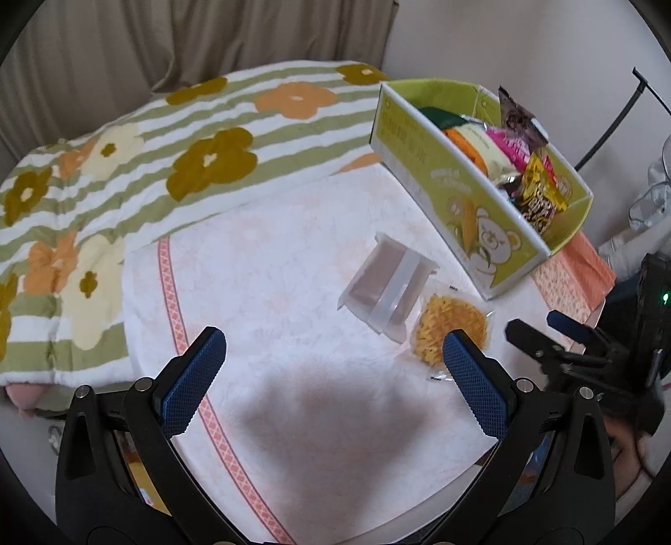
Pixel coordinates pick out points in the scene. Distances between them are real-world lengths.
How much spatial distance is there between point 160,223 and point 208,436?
511 millimetres

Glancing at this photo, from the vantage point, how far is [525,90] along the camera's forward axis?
2.084 ft

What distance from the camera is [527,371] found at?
263 mm

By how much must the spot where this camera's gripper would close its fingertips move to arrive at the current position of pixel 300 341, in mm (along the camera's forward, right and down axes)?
(134, -38, 53)

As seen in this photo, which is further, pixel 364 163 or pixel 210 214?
pixel 364 163

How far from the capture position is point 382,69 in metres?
1.213

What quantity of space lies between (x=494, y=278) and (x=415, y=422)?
19.4 centimetres

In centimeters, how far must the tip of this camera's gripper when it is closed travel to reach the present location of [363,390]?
15.6

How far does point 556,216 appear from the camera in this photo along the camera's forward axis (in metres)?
0.239

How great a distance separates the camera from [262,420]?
21.7 centimetres

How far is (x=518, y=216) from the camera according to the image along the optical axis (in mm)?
212

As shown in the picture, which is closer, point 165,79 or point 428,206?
point 428,206

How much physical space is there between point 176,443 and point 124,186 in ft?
2.453

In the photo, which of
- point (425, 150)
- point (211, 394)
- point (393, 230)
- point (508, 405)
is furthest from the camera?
point (393, 230)

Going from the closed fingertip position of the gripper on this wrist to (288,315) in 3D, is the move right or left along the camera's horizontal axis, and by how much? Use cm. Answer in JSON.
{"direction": "left", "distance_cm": 5.2}

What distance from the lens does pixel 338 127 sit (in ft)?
2.580

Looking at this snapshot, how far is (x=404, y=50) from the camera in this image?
39.70 inches

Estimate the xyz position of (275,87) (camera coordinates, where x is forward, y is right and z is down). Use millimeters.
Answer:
(872, -248, -699)

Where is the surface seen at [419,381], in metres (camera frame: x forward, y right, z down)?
(0.253, 0.091, 0.135)

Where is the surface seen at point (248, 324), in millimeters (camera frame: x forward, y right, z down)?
(266, -96, 72)

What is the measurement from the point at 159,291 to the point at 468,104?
2.082 feet

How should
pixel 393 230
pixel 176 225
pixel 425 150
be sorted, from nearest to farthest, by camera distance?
pixel 425 150
pixel 393 230
pixel 176 225

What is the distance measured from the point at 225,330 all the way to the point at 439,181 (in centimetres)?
31.5

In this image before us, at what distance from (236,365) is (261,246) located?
0.488 ft

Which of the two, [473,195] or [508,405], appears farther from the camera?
[473,195]

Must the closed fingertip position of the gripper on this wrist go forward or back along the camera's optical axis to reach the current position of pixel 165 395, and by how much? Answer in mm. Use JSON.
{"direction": "back", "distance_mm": 71}

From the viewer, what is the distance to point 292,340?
0.264 meters
